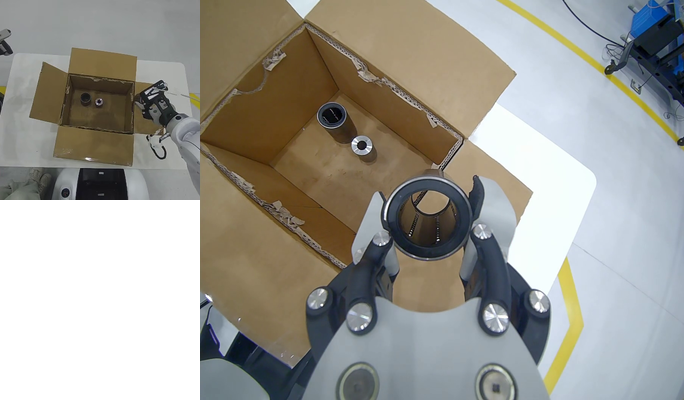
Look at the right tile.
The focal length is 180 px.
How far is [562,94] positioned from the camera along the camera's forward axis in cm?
128.2

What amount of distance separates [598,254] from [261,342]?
5.200 ft

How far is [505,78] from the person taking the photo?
9.85 inches

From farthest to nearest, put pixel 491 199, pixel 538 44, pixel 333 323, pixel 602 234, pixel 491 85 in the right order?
1. pixel 538 44
2. pixel 602 234
3. pixel 491 85
4. pixel 491 199
5. pixel 333 323

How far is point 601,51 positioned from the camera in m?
1.433

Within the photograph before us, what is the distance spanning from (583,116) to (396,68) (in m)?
1.616

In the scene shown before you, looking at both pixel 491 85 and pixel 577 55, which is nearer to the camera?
pixel 491 85

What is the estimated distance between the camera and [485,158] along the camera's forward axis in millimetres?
250

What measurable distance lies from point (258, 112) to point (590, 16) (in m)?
2.610

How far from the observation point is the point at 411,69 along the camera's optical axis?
24.3 cm

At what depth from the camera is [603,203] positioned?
117.9 cm

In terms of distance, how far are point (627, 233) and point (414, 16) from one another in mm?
1759

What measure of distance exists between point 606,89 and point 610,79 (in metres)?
0.141

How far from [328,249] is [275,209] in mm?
83

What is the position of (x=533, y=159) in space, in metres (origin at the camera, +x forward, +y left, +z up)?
(0.438, -0.240, 0.083)

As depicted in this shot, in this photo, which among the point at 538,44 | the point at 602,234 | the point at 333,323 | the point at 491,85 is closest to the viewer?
the point at 333,323

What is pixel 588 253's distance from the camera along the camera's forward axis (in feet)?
3.594

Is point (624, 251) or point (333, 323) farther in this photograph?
point (624, 251)

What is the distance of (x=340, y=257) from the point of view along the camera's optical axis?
228 mm

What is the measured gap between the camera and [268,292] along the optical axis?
19.3 centimetres

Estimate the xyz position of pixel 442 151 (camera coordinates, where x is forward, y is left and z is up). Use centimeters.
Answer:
(32.8, -0.9, 7.5)

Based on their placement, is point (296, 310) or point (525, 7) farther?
point (525, 7)

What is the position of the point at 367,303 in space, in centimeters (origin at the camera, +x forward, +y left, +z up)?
(6.0, 2.4, -3.8)
